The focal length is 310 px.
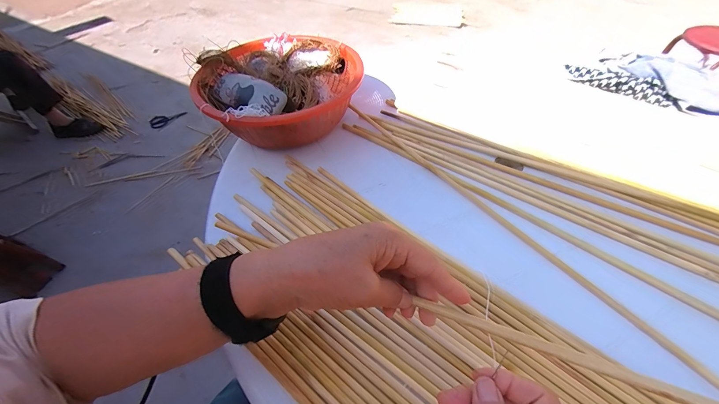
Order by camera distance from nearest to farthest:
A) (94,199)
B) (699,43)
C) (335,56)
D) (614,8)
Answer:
(335,56), (699,43), (94,199), (614,8)

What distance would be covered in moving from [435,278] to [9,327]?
0.972 feet

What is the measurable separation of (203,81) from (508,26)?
2.115m

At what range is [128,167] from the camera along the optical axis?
159.6 centimetres

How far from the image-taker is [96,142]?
70.16 inches

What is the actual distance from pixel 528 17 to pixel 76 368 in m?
2.609

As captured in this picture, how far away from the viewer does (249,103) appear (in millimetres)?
421

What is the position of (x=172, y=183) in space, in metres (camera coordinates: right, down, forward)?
(-0.870, -0.085, 1.441)

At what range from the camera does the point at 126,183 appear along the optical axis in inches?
57.71

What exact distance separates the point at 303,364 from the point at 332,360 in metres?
0.029

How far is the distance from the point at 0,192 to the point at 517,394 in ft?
7.205

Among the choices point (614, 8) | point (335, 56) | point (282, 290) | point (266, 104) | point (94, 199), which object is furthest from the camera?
point (614, 8)

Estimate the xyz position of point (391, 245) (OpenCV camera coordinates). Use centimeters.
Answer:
(2.2, 2.9, 21.2)

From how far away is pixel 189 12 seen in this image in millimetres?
2181

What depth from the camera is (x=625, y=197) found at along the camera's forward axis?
425 millimetres

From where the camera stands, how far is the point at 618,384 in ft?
0.955

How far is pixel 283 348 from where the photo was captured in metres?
0.311

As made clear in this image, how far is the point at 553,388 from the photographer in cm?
28.7

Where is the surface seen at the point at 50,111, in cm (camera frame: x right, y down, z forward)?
(-158.2, -46.5, 158.7)

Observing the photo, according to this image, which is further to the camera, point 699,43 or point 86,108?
point 86,108

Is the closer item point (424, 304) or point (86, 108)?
point (424, 304)

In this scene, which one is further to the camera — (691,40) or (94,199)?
(94,199)
